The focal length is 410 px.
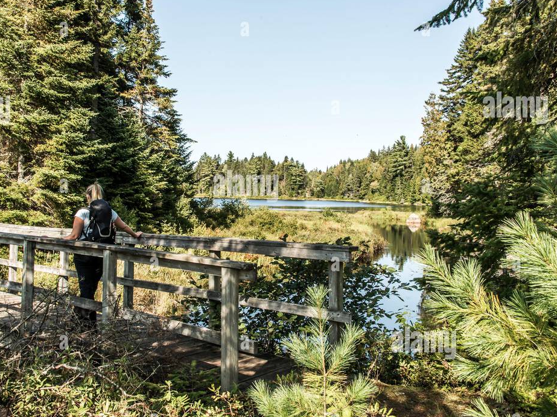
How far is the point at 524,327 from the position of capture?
4.63 feet

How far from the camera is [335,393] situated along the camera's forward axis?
77.6 inches

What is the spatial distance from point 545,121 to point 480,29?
1.68 metres

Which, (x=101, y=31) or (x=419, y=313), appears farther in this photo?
(x=101, y=31)

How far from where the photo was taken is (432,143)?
38855mm

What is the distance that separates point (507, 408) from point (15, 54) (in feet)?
61.8

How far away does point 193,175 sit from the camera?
26.8 m

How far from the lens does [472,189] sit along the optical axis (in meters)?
5.20

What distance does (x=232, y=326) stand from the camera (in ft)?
12.0

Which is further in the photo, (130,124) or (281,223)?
(281,223)

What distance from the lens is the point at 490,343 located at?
54.4 inches

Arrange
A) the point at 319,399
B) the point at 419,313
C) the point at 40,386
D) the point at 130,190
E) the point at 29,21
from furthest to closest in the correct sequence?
the point at 130,190 → the point at 29,21 → the point at 419,313 → the point at 40,386 → the point at 319,399

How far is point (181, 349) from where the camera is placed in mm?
5029

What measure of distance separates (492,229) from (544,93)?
2.03m

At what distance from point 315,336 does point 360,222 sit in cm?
4034

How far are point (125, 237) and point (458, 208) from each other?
4.73 meters

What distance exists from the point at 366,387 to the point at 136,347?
254 cm

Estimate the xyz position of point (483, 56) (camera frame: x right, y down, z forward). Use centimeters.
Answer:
(282, -210, 602)

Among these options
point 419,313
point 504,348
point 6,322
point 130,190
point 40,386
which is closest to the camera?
point 504,348

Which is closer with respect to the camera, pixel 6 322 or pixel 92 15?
pixel 6 322

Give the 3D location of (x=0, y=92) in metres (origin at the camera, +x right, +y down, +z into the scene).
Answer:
(-10.99, -4.59, 15.58)

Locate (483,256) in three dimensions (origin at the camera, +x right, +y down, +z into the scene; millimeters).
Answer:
(2115, 503, 4478)

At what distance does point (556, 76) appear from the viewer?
5.42 m
